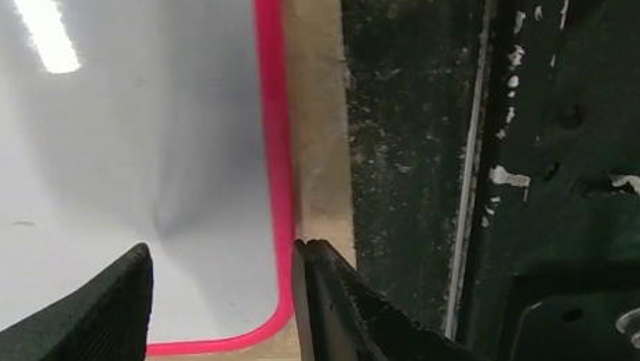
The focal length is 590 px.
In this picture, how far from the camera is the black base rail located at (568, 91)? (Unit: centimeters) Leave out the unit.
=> 13.6
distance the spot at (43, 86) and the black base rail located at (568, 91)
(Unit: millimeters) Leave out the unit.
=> 115
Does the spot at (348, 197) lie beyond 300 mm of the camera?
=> No.
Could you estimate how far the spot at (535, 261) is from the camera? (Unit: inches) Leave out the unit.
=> 6.9
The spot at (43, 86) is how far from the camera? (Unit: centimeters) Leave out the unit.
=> 11.9
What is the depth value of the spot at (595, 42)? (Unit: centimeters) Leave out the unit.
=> 12.8
